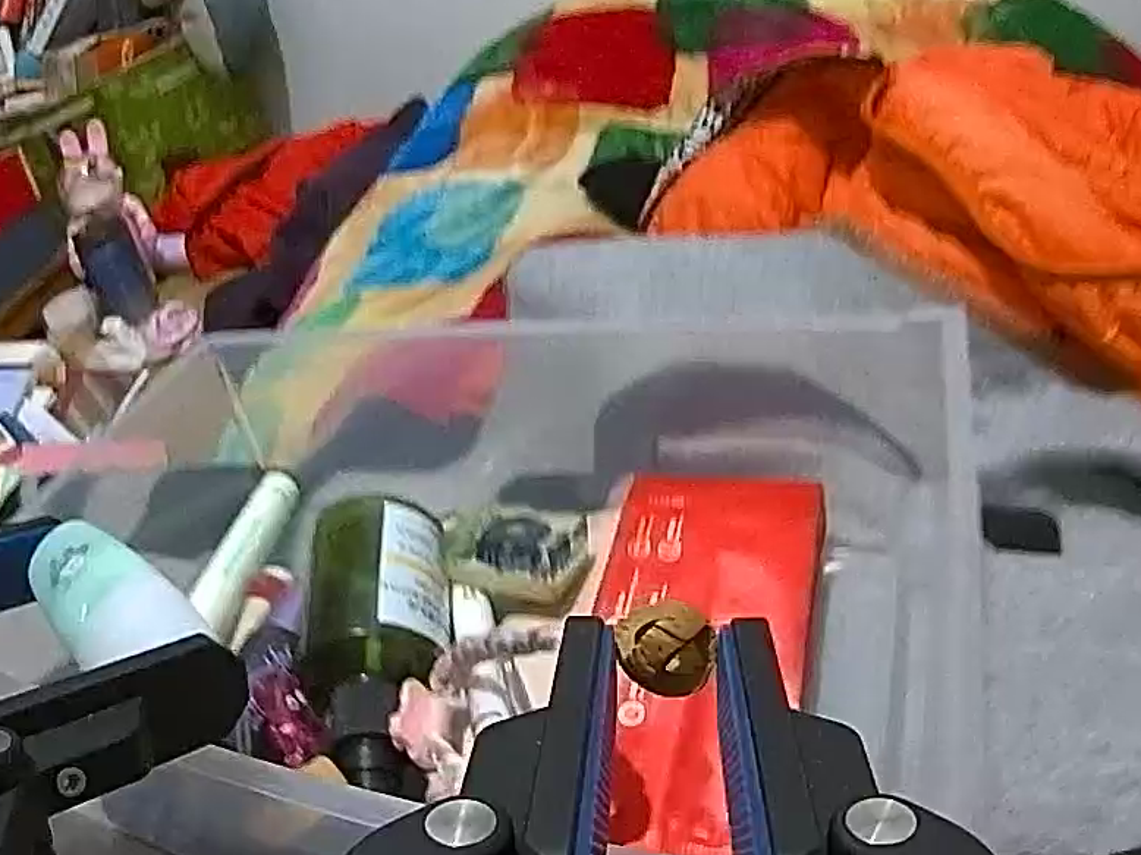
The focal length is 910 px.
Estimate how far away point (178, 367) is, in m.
0.285
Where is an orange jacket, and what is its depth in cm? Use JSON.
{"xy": [1081, 208], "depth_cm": 40.9}
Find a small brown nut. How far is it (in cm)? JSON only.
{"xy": [666, 640], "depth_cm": 11.8}
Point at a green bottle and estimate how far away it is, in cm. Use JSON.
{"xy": [380, 593], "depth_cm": 22.0}
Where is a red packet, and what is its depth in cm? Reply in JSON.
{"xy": [731, 547], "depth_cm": 23.5}
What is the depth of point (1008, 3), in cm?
78.4
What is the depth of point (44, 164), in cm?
110.1
